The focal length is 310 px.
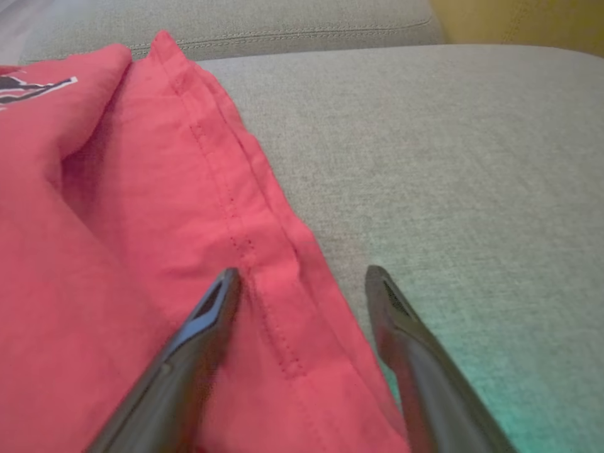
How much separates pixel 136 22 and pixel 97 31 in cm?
4.5

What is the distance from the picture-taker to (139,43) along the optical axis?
1.135 feet

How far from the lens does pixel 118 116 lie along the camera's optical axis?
8.07 inches

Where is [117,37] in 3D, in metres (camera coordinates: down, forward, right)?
(-0.208, 0.346, -0.203)

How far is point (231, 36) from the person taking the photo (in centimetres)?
35.4

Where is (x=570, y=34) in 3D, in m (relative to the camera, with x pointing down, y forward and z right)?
(-0.218, 0.355, 0.305)

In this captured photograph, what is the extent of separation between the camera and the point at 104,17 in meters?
0.352

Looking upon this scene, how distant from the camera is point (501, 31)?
37.5 centimetres

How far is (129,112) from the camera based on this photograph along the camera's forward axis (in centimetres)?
20.7

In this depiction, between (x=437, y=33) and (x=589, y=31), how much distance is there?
16.5cm

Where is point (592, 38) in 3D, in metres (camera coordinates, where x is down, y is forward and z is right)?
(-0.217, 0.357, 0.333)

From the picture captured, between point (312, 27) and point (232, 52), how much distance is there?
0.093m

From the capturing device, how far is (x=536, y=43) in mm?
364

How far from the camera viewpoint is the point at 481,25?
15.47 inches

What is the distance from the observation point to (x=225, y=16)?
35.5 centimetres

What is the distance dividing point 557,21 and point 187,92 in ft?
1.333
